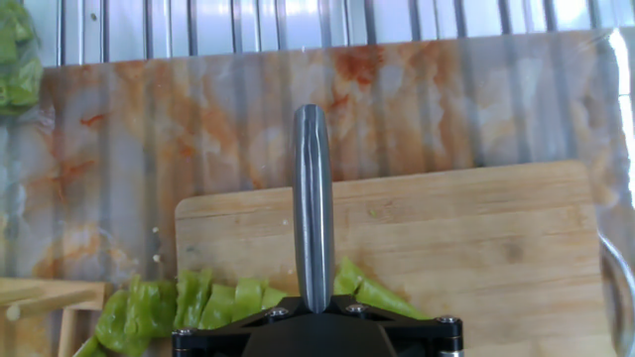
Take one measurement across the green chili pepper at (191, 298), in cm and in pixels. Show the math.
Real size ≈ 2.2 cm
Edges: (178, 297), (207, 300)
Apparent size = √((207 - 178)² + (300 - 297)²) = 29 px
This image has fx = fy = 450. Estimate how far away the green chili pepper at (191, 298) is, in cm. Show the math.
Distance = focal length × real size / apparent size = 450 × 2.2 / 29 = 34.1 cm
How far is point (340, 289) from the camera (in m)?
0.34
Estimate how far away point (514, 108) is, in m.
0.39
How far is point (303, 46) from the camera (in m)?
0.41
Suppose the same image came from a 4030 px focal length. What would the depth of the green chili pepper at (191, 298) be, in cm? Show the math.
Distance = focal length × real size / apparent size = 4030 × 2.2 / 29 = 305.7 cm
